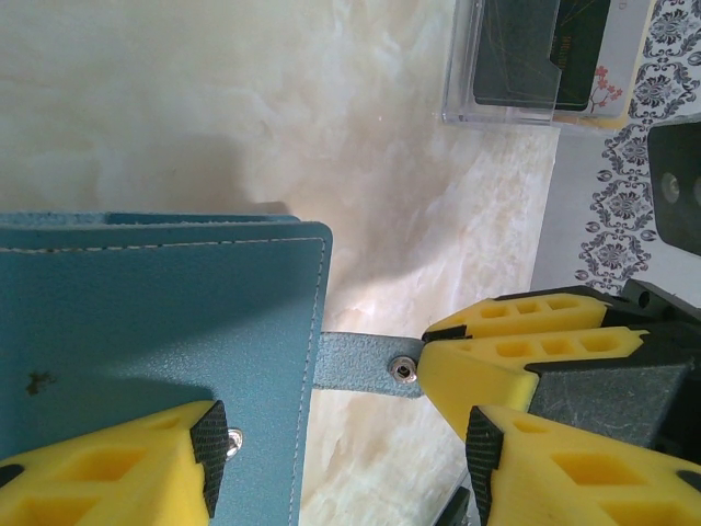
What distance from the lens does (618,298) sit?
16.4cm

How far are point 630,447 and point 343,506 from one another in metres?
0.177

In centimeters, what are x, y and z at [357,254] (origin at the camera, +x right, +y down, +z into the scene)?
(0.6, -0.5, 17.2)

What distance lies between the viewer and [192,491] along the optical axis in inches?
2.97

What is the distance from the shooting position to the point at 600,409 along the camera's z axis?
0.111m

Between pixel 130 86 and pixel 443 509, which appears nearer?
pixel 130 86

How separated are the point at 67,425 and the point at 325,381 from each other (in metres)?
0.082

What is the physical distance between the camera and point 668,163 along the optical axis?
0.139 metres

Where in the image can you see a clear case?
[466, 76]

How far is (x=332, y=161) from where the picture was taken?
0.145 meters

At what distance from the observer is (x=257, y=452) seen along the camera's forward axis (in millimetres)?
109

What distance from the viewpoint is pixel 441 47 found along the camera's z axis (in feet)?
0.625

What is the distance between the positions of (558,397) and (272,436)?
7.6 cm

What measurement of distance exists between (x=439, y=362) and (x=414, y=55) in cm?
12.1

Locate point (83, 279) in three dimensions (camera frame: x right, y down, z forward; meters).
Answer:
(-0.041, 0.002, 0.068)

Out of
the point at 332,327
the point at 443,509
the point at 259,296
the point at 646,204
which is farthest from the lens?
the point at 646,204

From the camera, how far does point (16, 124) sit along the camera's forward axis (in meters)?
0.073

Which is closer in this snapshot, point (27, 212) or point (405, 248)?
point (27, 212)
